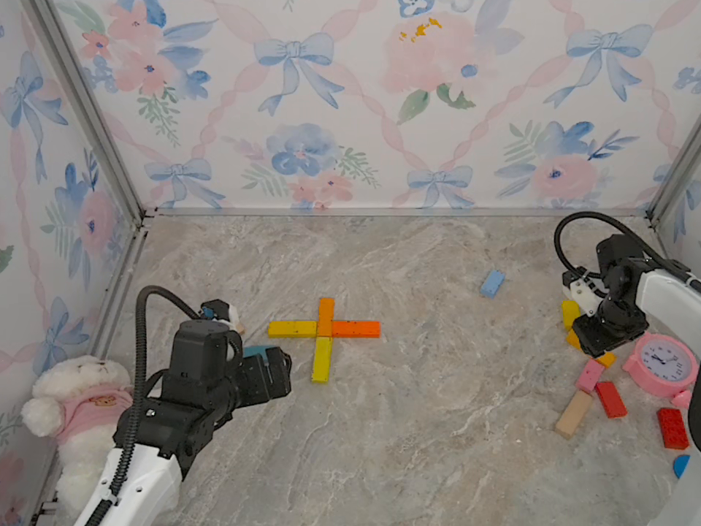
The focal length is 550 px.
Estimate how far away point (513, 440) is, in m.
0.901
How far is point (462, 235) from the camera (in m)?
1.191
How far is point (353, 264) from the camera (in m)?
1.137
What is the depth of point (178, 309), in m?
0.687
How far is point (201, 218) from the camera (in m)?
1.218
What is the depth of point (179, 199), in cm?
124.1
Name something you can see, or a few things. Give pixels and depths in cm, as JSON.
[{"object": "red-orange long block", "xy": [340, 328], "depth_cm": 102.2}, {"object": "amber orange long block", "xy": [328, 315], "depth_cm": 104.8}]
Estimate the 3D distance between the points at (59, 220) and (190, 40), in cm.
39.7
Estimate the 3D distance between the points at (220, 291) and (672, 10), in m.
0.956
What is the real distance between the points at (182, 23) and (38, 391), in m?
0.650
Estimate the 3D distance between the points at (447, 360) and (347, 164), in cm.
46.9
